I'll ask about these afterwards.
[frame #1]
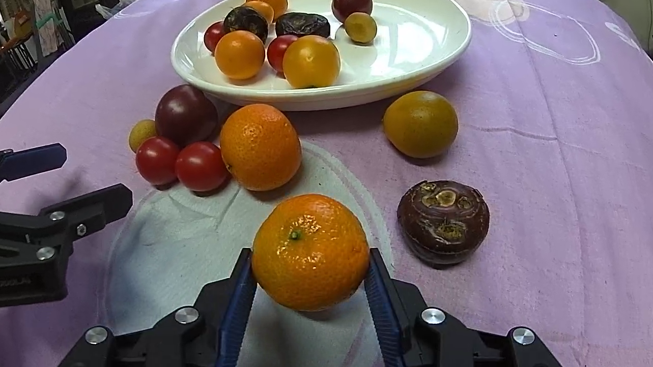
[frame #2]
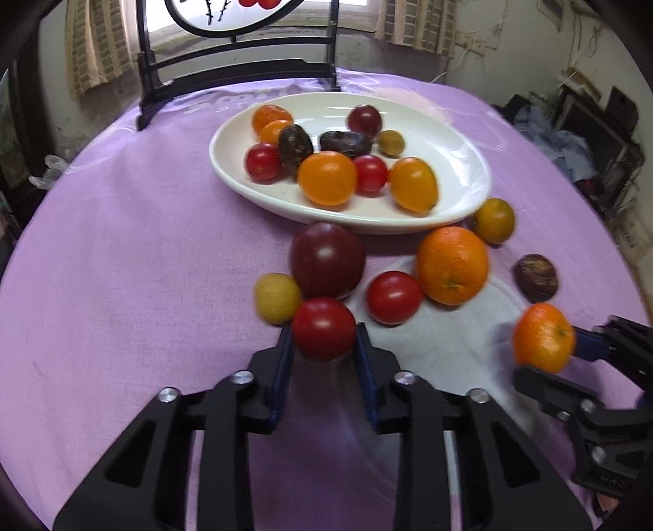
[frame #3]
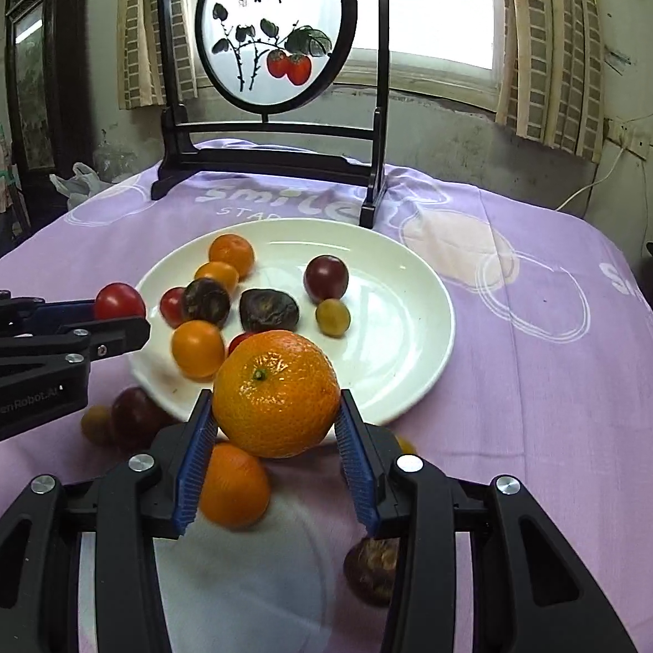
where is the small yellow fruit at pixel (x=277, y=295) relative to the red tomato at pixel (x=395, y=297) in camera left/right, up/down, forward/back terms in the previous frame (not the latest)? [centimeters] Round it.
6 cm left, 0 cm up, 0 cm back
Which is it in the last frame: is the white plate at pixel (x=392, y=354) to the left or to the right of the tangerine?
Right
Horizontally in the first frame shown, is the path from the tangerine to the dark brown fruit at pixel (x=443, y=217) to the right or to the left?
Right
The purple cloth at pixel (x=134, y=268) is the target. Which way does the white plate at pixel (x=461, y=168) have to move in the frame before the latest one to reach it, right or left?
Left
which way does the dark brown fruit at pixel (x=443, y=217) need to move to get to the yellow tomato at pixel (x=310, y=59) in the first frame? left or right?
Left
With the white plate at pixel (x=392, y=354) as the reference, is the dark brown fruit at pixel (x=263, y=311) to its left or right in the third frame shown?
Left
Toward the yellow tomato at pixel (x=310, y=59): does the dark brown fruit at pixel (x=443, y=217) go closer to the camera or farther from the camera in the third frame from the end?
Farther
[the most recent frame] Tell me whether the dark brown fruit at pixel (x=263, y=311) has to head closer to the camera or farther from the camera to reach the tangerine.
Closer
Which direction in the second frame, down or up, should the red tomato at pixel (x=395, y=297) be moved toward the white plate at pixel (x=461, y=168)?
Up
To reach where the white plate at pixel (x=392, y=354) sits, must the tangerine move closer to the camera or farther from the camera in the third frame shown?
Farther
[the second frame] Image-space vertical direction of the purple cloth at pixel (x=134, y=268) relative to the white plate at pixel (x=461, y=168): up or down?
Down
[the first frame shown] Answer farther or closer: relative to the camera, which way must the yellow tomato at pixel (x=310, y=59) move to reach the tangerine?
Closer
